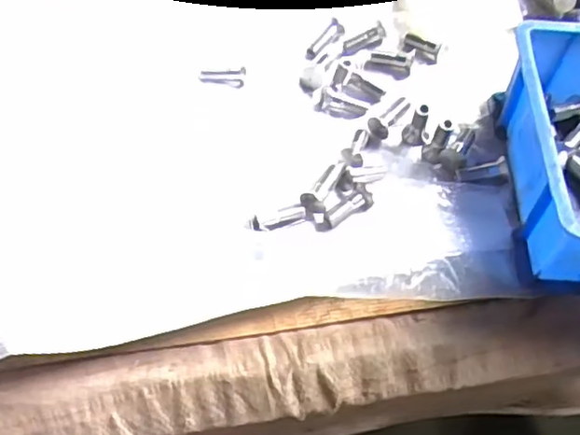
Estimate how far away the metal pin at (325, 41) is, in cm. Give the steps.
Edge pixels: (339, 22), (309, 60)
True size: about 3.9 cm
Size in pixels = sqrt((339 - 309)^2 + (60 - 22)^2) = 48 px
Focal length: about 610 px
Distance from the camera = focal length * true size / size in pixels = 610 * 3.9 / 48 = 49.6 cm
